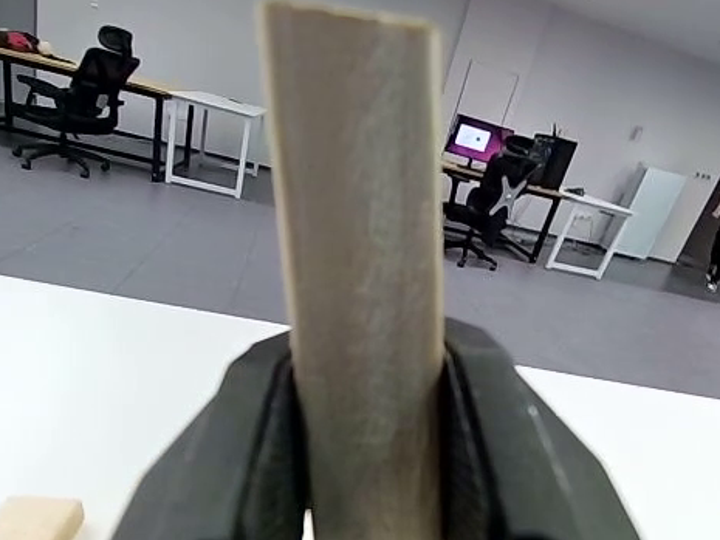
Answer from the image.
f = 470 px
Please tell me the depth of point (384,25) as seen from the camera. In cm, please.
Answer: 6.5
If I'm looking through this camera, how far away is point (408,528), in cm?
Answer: 7.2
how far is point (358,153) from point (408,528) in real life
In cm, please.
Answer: 5.8
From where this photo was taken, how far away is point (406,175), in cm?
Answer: 6.8
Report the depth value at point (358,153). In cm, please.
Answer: 6.7
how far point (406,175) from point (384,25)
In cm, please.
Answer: 1.9
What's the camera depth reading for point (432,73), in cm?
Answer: 6.9
